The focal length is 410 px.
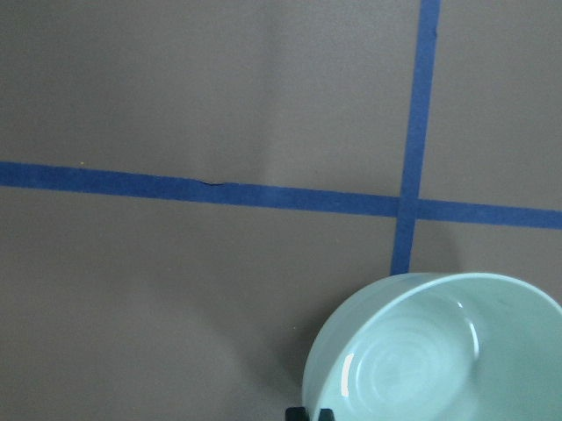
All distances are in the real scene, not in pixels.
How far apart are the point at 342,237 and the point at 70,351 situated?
0.427ft

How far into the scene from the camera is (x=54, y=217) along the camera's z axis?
167mm

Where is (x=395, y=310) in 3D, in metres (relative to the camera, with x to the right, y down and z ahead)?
(0.055, 0.047, 0.197)

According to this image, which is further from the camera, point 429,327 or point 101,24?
point 429,327

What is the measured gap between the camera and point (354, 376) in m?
0.198

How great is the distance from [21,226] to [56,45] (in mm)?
74

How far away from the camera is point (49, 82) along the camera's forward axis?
0.527 ft

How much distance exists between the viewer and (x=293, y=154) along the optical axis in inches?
7.16

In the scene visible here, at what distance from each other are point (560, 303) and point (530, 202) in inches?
2.41

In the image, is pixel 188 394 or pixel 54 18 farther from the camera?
pixel 188 394

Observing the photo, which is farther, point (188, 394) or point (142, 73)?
point (188, 394)

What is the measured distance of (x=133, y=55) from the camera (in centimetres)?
16.5

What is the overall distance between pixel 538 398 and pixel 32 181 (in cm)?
23.7

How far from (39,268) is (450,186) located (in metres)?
0.188

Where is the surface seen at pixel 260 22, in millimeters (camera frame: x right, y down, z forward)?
(-9, -80, 172)

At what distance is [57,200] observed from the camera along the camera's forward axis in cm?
16.7

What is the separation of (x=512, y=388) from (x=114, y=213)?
7.80 inches

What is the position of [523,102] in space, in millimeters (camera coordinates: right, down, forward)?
(119, -54, 199)

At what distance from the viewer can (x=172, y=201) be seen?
0.175 metres

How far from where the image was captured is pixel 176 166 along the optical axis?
173 millimetres

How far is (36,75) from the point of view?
6.27 inches
